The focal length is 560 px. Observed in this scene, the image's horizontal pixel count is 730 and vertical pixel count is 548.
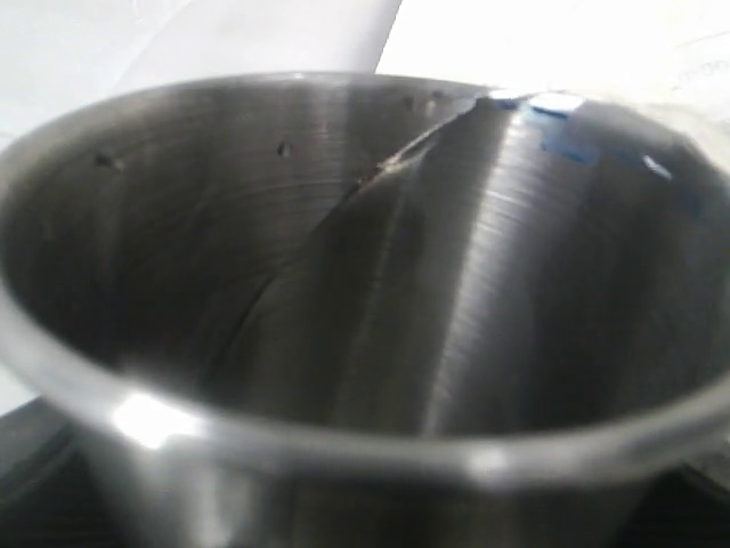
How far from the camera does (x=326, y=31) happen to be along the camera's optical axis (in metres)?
0.462

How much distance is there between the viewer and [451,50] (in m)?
0.421

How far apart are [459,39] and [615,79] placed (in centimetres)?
14.1

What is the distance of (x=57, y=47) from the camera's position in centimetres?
32.0

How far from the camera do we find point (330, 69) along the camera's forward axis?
0.465m

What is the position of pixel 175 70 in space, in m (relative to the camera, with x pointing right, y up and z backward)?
(-0.123, 0.117, -0.372)

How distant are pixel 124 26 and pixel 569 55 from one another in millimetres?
272

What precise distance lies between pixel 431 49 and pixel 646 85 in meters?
0.182

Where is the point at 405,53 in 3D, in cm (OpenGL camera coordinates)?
(3.5, 15.9, -45.8)

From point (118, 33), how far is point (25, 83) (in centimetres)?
6.5

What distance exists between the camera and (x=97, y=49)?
1.104ft

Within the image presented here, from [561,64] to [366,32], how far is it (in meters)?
0.203

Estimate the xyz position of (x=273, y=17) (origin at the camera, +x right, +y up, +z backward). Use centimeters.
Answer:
(-6.8, 17.4, -42.6)

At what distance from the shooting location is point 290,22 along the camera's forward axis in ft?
1.433

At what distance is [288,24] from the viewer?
1.428 feet

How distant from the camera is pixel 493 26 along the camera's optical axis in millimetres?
401

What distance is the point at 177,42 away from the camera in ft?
1.222
